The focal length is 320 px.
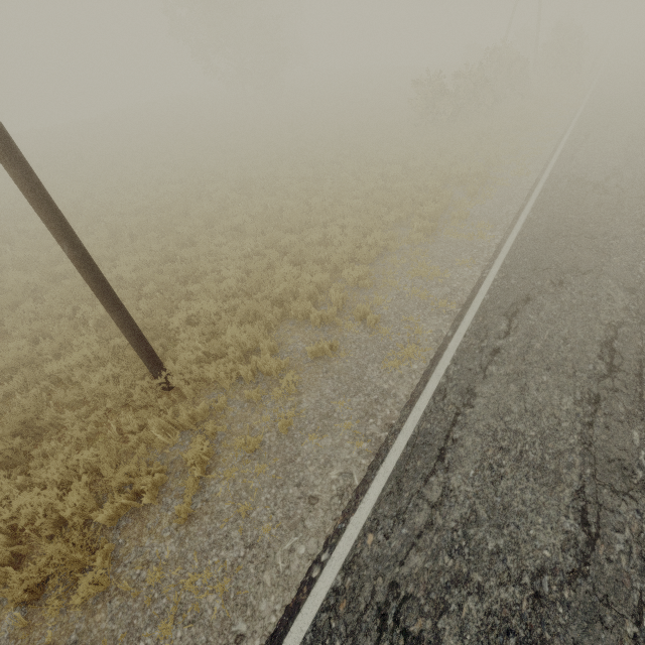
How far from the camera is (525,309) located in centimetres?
703

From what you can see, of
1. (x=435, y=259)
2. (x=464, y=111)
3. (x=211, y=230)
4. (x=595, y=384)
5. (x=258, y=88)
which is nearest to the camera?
(x=595, y=384)

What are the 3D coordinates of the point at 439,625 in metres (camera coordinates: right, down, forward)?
(1.28, 3.31, 3.53)

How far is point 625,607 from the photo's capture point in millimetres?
3453

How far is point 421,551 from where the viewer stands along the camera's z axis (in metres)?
4.04

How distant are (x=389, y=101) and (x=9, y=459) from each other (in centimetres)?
3100

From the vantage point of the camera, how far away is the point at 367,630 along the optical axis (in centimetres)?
358

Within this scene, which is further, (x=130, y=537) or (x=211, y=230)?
(x=211, y=230)

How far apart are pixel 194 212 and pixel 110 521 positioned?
445 inches

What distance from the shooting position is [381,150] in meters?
16.9

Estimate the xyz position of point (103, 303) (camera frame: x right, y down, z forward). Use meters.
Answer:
(-3.61, -0.31, 5.31)

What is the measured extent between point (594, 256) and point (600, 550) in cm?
709

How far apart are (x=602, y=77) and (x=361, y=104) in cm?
1900

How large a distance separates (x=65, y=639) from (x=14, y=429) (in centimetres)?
371

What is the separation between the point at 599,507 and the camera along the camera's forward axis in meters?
4.15

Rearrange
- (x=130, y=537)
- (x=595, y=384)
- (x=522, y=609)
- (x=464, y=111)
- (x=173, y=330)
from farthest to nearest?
(x=464, y=111), (x=173, y=330), (x=595, y=384), (x=130, y=537), (x=522, y=609)

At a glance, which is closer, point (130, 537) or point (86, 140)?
point (130, 537)

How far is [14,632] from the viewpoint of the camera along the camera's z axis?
4.03 meters

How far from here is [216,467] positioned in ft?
17.5

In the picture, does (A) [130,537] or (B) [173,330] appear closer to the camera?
(A) [130,537]

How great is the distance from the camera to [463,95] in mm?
20031
